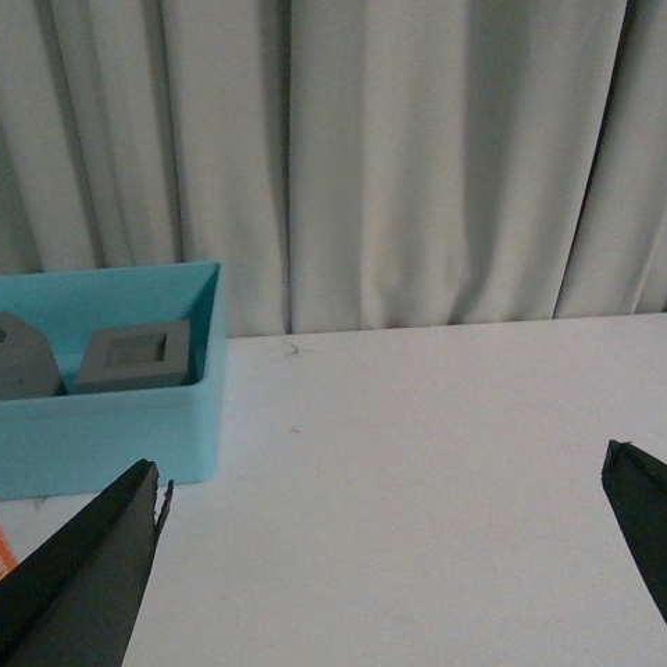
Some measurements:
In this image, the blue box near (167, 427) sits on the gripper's left.
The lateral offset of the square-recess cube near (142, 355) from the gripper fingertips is 15.9 centimeters to the left.
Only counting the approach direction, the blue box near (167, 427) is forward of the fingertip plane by 25.2 centimeters.
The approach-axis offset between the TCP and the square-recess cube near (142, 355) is 33.3 centimeters.
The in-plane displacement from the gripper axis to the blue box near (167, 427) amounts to 12.0 centimeters to the left and 19.6 centimeters down.
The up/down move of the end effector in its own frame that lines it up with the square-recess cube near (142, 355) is 18.2 centimeters down.
